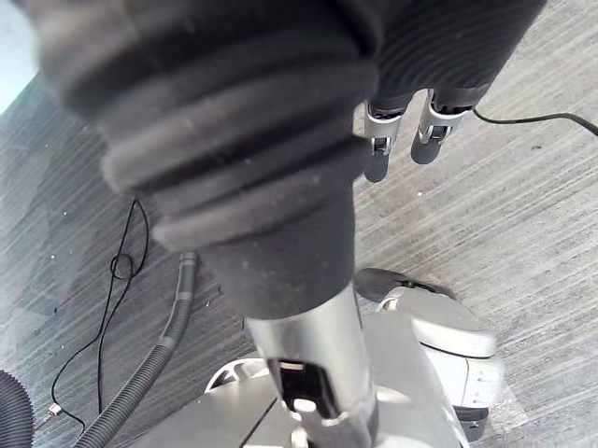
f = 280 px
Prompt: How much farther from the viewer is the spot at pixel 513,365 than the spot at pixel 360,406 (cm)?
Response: 40.5 cm

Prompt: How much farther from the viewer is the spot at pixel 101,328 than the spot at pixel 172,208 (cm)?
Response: 77.4 cm

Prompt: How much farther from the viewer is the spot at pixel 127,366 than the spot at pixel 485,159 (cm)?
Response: 22.1 cm

